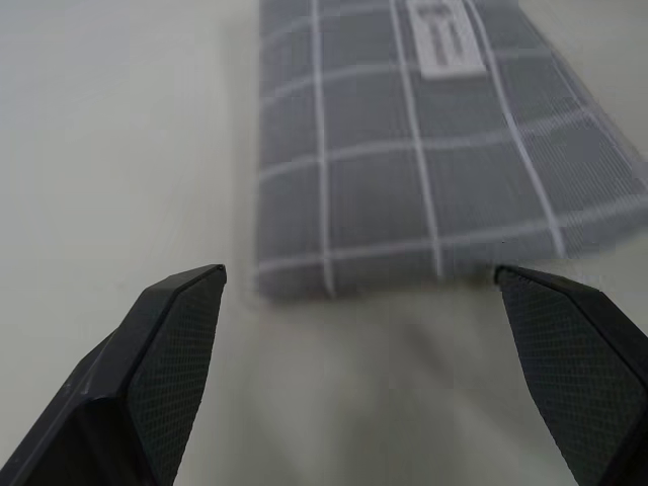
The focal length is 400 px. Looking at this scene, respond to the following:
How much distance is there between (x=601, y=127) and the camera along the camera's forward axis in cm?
12.8

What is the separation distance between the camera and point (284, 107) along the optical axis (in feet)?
0.52

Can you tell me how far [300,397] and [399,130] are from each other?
0.09m

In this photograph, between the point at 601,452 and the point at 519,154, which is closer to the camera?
the point at 601,452

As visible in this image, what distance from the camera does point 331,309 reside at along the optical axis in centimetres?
12.0

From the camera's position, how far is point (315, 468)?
103 millimetres

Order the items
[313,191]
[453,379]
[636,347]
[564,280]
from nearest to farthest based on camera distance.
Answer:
1. [636,347]
2. [564,280]
3. [453,379]
4. [313,191]

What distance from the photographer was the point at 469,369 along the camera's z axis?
0.11 metres

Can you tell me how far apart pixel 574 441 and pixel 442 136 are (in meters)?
0.09

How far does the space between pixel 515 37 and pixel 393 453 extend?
15.0cm

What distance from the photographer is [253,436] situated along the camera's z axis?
0.10 metres

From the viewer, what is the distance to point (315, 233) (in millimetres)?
126

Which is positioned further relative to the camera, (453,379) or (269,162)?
(269,162)

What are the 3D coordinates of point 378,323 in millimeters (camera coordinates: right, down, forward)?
(16, 23, 117)

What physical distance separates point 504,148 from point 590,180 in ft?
0.09

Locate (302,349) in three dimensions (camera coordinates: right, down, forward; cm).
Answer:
(-0.6, 3.0, 11.6)

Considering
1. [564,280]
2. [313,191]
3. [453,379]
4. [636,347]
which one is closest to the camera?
[636,347]

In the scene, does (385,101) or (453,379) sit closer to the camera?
(453,379)

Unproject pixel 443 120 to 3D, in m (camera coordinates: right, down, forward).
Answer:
(0.040, -0.042, 0.133)

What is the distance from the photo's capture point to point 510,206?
11.6 cm

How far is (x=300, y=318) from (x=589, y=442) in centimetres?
7.5

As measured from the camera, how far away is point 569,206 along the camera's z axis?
0.12m

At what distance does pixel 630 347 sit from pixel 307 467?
78 millimetres
